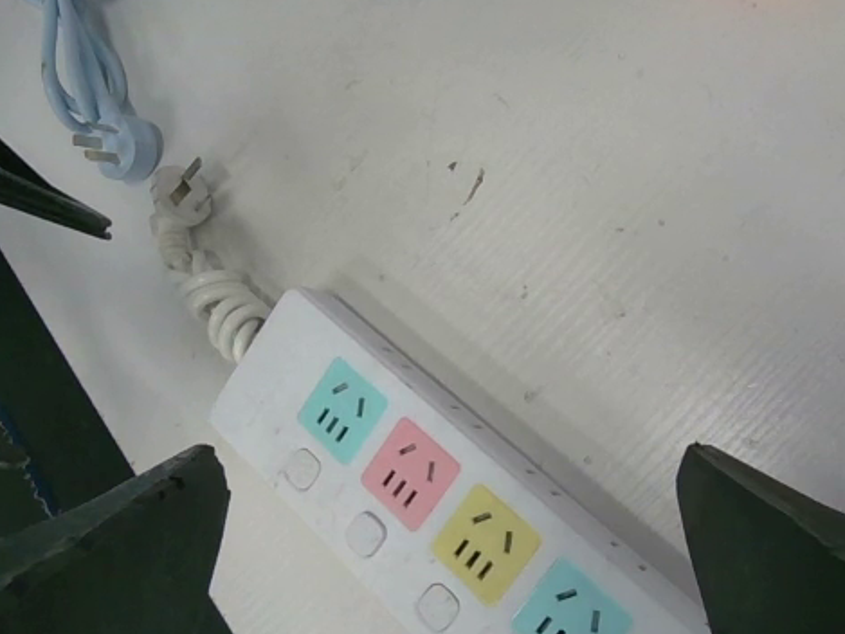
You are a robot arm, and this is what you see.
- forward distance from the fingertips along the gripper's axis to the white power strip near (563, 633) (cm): 2
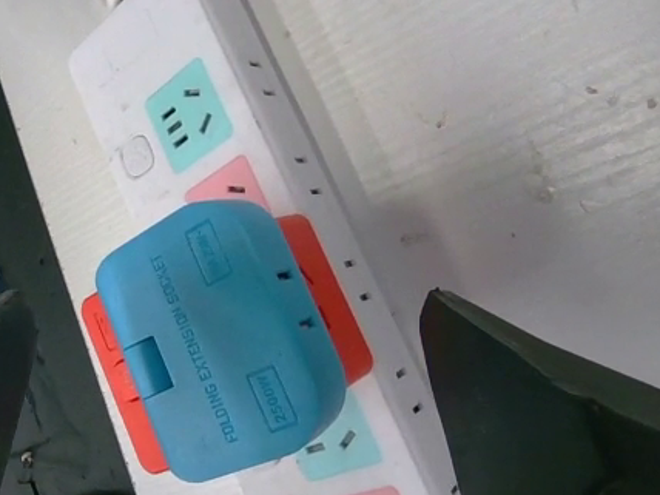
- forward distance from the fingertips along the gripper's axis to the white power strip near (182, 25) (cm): 14
